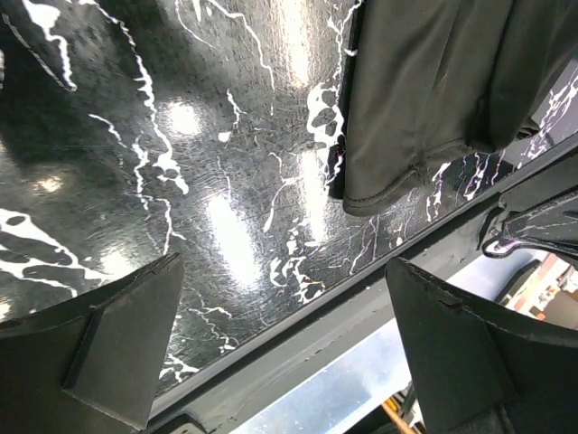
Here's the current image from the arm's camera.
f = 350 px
Q: Estimate how far from the lens the surface at (260,298) is. [centimetres] Just the number.
A: 28.2
Q: which is nearer, the surface at (460,349) or the surface at (313,303)
A: surface at (460,349)
Q: What's the z-distance of the surface at (340,177) from the camera in centimetres? Just the number.
A: 24.7
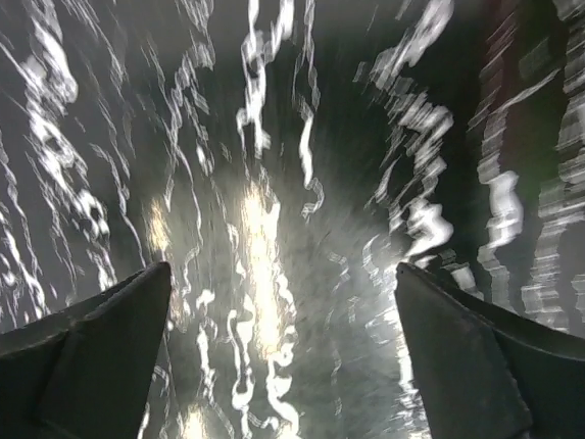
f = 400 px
Q: Estimate how far from the lens the surface at (420,421) is. [centimetres] Just the number.
A: 34.5
Q: which is nearer, the surface at (96,389) or the surface at (572,177)
A: surface at (96,389)
Q: What's the z-distance of the surface at (518,373) from the camera in centimetres? Just the number.
A: 7.3
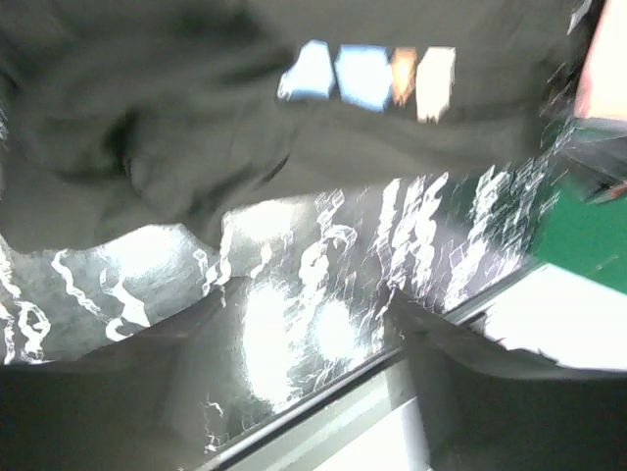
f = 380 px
Q: Estimate how far from the lens the surface at (256,142) is. [centimetres] Just the number.
A: 24.1
Q: which is nearer, the surface at (547,215) or the surface at (259,423)
A: surface at (259,423)
Q: What's the z-distance of the surface at (113,48) from the camera in centimetres? Just the number.
A: 17.3
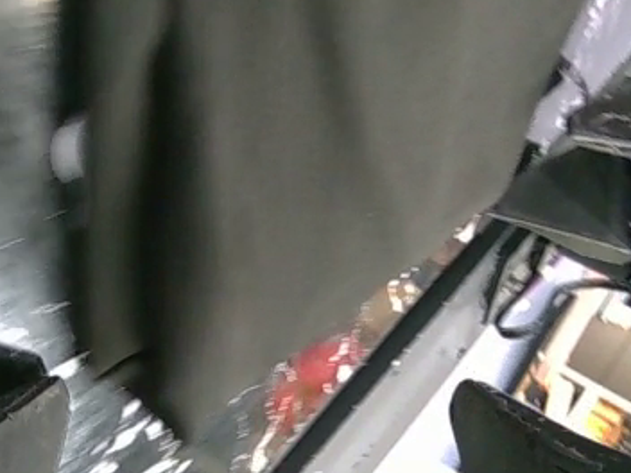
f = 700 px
Q: Estimate how far from the lens the surface at (298,472) is. [centimetres] Just the number.
A: 32.8
Q: which is nearer, the surface at (533,147) or the surface at (495,301)
A: surface at (533,147)
Q: What's the z-distance of the surface at (221,51) from the camera in centimetres? Just the number.
A: 12.6
